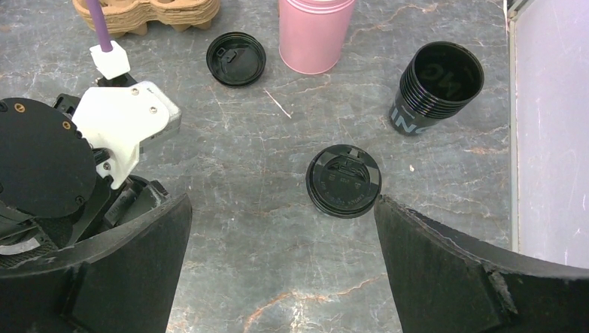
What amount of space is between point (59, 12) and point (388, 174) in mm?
631

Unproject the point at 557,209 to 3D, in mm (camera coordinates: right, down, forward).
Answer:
(356, 58, 446)

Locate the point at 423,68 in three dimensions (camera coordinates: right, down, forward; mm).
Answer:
(173, -132, 439)

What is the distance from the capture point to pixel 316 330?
16.63 inches

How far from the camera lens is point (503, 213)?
484mm

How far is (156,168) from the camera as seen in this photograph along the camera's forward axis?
1.576ft

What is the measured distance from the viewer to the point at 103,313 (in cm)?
7.7

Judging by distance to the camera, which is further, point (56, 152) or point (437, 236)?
point (56, 152)

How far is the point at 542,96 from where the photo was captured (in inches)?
20.39

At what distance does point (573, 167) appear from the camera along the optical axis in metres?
0.435

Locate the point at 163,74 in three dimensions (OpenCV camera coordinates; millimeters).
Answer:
(-217, -153, 530)

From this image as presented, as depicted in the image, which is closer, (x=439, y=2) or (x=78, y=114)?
(x=78, y=114)

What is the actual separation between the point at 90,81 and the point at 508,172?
0.681 meters

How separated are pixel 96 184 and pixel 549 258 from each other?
0.541 meters

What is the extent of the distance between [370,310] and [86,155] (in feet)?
1.291

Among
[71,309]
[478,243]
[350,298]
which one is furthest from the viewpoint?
[350,298]

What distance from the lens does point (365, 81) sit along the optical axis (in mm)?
544

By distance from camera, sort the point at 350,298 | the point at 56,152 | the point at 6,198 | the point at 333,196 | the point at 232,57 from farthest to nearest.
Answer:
the point at 232,57
the point at 350,298
the point at 333,196
the point at 56,152
the point at 6,198

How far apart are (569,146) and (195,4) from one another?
1.863 ft

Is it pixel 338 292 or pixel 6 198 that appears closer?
pixel 6 198

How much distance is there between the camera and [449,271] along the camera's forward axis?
8.4 cm

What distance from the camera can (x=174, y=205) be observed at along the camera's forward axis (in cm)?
12.7

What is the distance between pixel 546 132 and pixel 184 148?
0.547 metres
